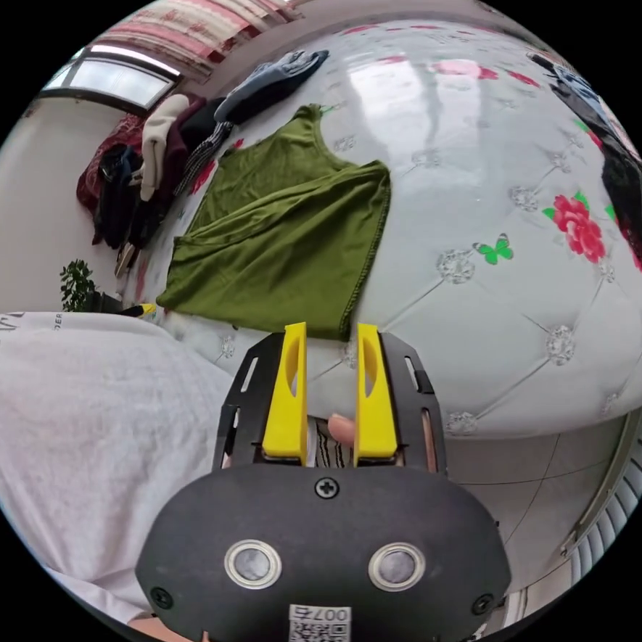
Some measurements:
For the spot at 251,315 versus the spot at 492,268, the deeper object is the spot at 251,315.
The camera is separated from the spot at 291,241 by 21.6 cm.
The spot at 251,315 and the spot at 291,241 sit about 10.0 cm from each other.
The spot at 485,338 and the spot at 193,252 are 44.4 cm apart.
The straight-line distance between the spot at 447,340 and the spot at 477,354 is 2.7 cm.
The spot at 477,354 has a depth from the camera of 12.9 cm.
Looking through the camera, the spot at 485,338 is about 12.7 cm away.
